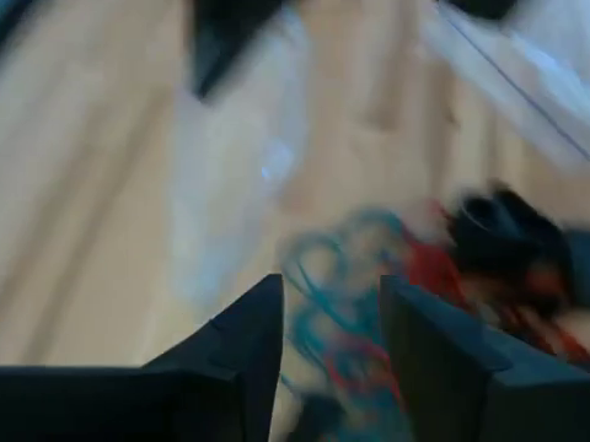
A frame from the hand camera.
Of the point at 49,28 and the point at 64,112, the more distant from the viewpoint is the point at 49,28.
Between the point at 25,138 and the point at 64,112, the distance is 40 mm.
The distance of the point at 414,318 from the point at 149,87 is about 342 mm.
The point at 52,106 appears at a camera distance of 354 mm.
